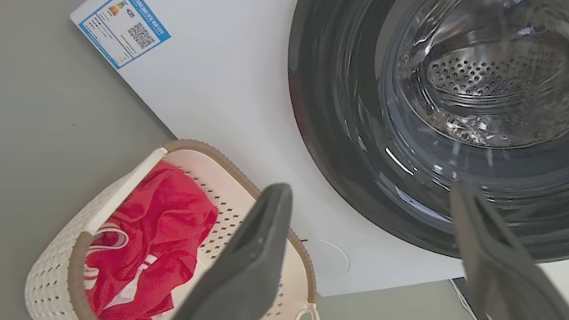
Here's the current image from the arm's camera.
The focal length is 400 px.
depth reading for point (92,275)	436 mm
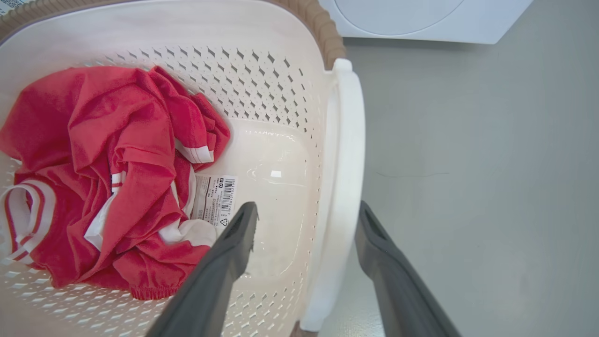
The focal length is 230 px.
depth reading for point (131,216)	177 mm
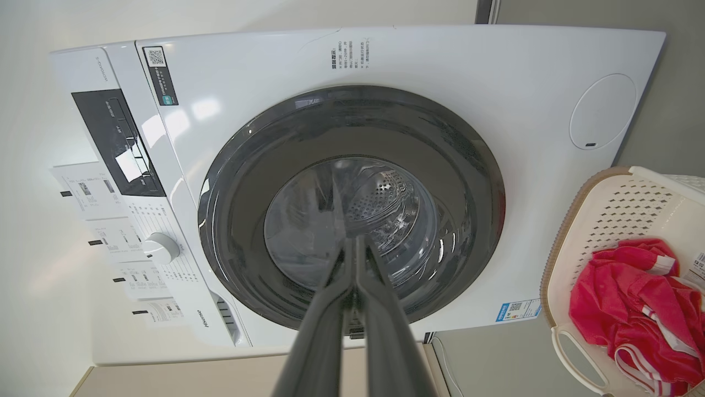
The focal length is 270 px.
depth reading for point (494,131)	390 mm
